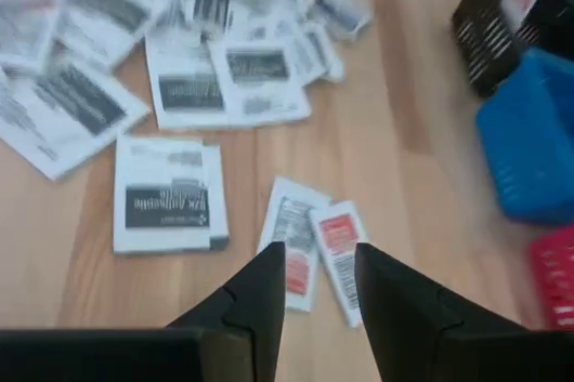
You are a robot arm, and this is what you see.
<question>With depth held fixed, what translation aligns the gripper with the blue bin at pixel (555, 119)? Give it in mm.</question>
<answer>155 mm to the right, 24 mm up</answer>
<question>What distance is the red-printed packet at pixel (336, 222) from the robot's fingertips? Give it in mm.</question>
<answer>87 mm</answer>
<question>In the approach direction, what's the distance between the fingertips and the blue bin? Give it in mm.</question>
<answer>123 mm</answer>
